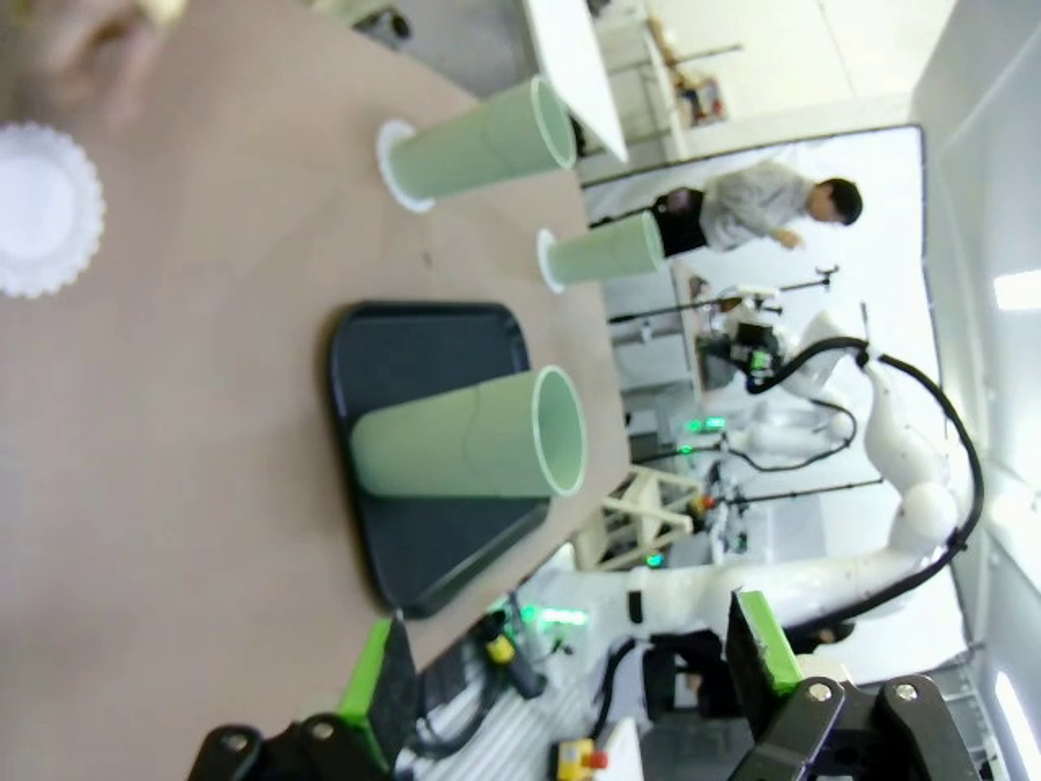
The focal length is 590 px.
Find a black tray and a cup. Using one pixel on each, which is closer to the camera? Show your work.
Black tray: pixel (396, 353), depth ~ 50.3 cm
Cup: pixel (508, 435), depth ~ 36.2 cm
Comparison: 36.2 < 50.3
Answer: cup
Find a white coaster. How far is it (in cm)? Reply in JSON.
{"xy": [52, 202], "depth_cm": 23.1}
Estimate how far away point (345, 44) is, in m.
0.475
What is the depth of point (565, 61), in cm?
114.2
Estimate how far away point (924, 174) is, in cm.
259.2
